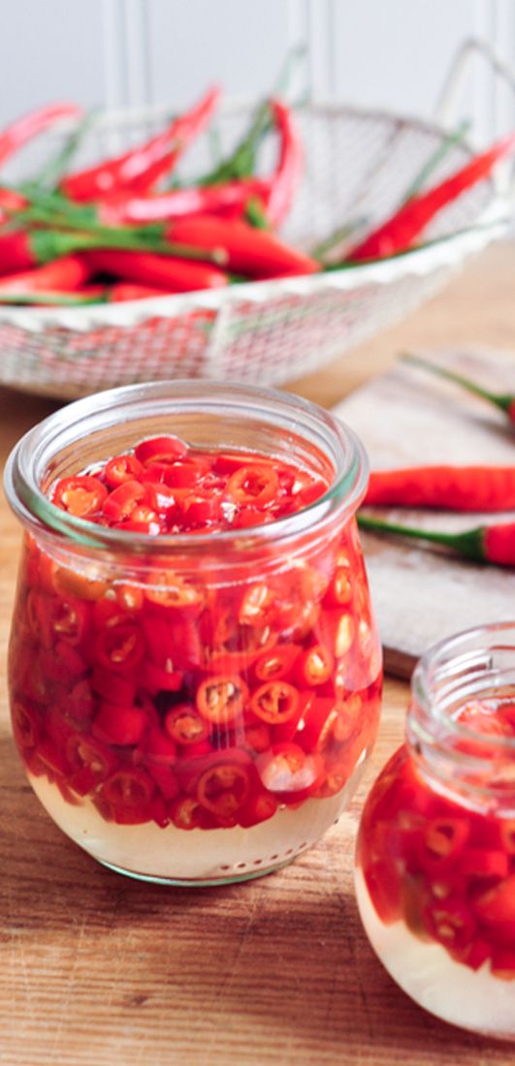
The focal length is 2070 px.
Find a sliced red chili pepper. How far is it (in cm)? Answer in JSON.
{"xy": [289, 770], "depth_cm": 37.0}
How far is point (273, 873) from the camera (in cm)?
39.3
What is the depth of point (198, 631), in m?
0.361
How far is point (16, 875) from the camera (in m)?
0.394
